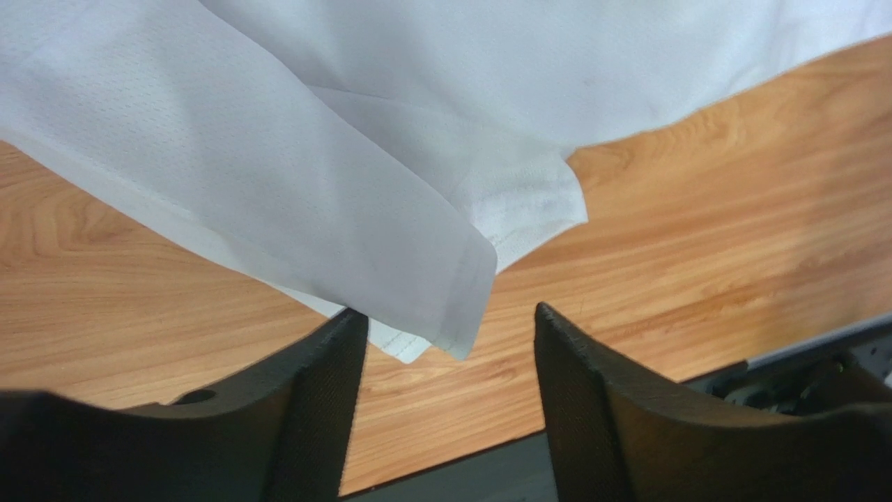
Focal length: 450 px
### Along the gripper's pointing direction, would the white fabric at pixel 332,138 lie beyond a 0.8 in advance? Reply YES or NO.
YES

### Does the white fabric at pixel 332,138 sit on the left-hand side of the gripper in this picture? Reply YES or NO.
YES

